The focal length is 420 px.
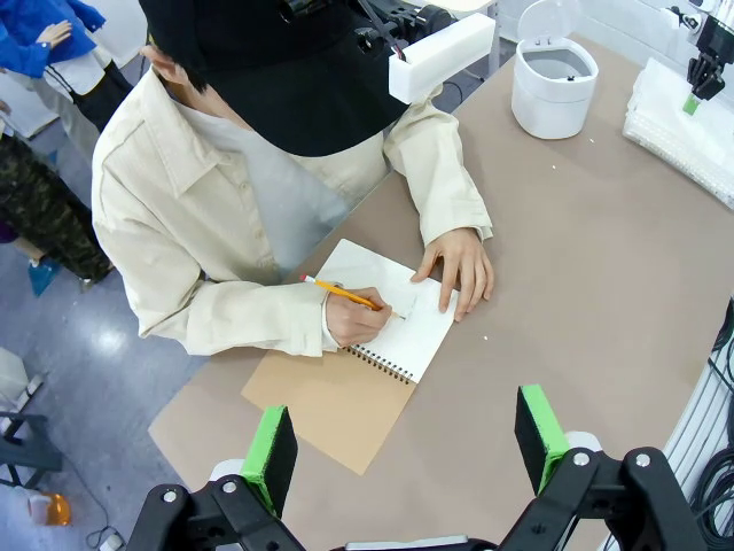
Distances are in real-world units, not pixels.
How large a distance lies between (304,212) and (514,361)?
0.385m

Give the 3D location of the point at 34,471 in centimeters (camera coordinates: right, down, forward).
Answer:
(-157.1, 89.7, 135.6)

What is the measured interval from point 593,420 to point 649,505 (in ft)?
1.556

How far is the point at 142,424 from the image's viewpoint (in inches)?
57.09

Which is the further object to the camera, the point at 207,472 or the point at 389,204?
the point at 389,204

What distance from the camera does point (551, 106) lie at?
1.906 ft

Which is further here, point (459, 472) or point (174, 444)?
point (174, 444)

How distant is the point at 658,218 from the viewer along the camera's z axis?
0.560m

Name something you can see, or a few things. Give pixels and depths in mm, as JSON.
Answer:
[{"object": "pencil", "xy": [345, 294], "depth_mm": 514}, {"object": "spiral notebook", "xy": [390, 333], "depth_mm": 560}]

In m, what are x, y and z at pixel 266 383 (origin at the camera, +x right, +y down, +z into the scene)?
(-0.140, 0.143, 0.560)

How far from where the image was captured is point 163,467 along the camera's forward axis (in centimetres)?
136.7

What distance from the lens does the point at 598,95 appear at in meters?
0.680

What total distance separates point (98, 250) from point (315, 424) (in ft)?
5.556

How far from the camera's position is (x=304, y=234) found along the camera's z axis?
0.675 meters

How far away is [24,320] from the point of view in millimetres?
1787

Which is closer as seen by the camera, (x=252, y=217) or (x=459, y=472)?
(x=459, y=472)

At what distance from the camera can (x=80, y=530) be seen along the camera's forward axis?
1293 millimetres

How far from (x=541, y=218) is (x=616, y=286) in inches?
6.07
